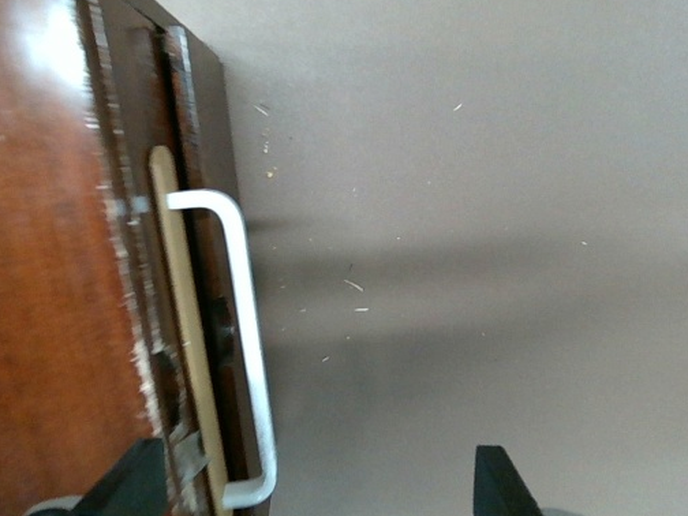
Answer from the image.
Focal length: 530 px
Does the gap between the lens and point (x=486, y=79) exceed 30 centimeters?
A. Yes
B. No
A

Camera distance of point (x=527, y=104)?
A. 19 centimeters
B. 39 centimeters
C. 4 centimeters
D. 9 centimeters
B

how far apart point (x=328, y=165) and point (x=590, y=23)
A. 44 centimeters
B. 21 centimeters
B

